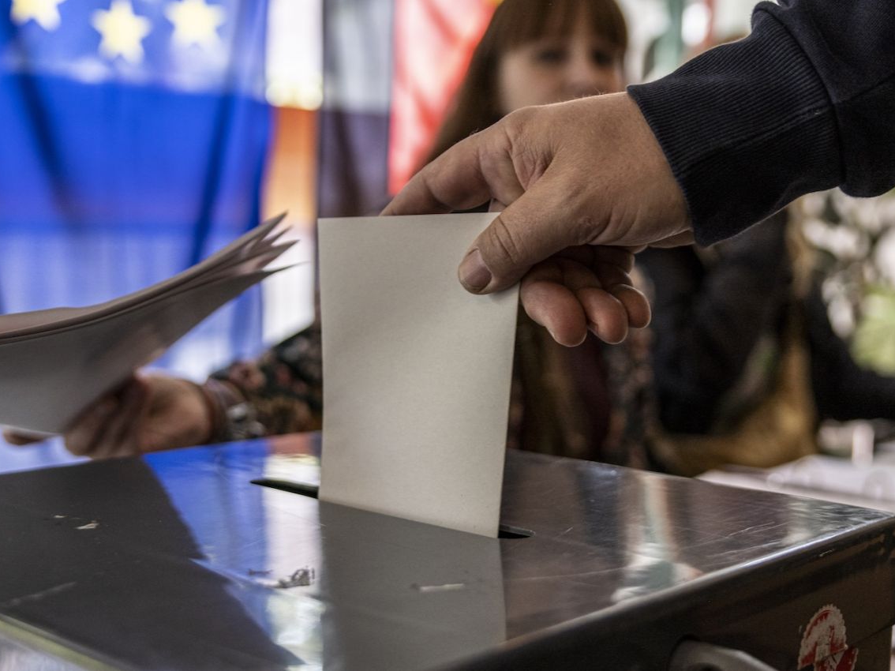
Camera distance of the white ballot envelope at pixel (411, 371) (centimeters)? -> 67.5 cm or so.
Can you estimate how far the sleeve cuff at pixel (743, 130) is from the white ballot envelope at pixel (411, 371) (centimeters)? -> approx 19.1 cm
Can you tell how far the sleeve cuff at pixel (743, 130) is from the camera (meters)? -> 0.695 m.
